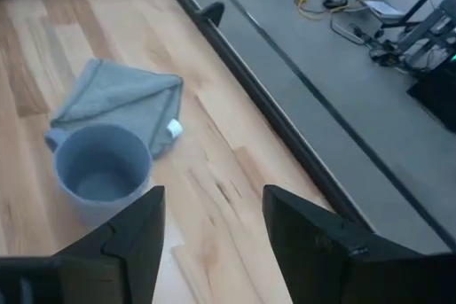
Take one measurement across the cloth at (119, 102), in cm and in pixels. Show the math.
Physical span ≈ 14.7 cm
Endpoints: (74, 89), (172, 119)
Span in the image = √((172 − 74)² + (119 − 89)²) = 102 px
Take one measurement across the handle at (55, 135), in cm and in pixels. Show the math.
Physical span ≈ 2.8 cm
Endpoints: (47, 145), (61, 129)
Span in the image = √((61 − 47)² + (145 − 129)²) = 21 px
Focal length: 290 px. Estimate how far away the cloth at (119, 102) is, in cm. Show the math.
Depth = focal length × physical span / span in the image = 290 × 14.7 / 102 = 41.8 cm
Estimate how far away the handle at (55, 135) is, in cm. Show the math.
Depth = focal length × physical span / span in the image = 290 × 2.8 / 21 = 38.7 cm
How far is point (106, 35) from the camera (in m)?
0.51
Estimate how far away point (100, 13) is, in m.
0.54
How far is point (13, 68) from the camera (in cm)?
42.4
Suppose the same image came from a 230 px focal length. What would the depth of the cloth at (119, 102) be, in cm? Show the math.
Depth = focal length × physical span / span in the image = 230 × 14.7 / 102 = 33.1 cm
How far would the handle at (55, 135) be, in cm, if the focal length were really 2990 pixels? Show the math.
Depth = focal length × physical span / span in the image = 2990 × 2.8 / 21 = 398.7 cm
